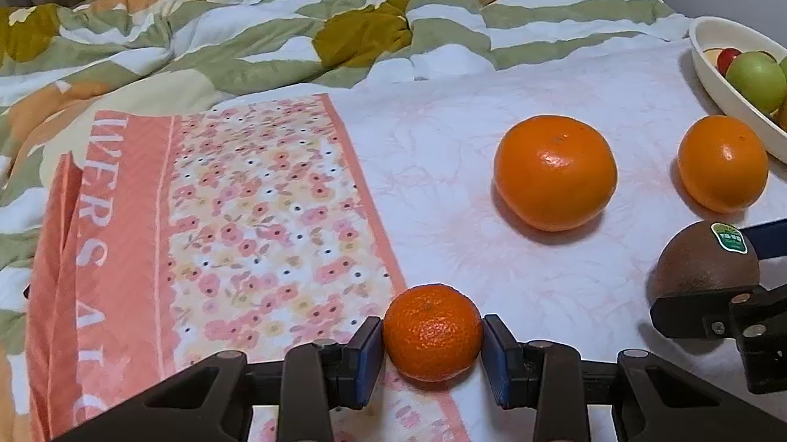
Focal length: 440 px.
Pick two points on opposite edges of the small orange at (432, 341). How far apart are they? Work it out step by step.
Physical span ≈ 3.4 cm
Endpoints: (432, 284), (432, 381)
Apparent span = 381 - 284 = 97 px
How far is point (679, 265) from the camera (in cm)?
16.4
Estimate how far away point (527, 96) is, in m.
0.270
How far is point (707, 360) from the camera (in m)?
0.170
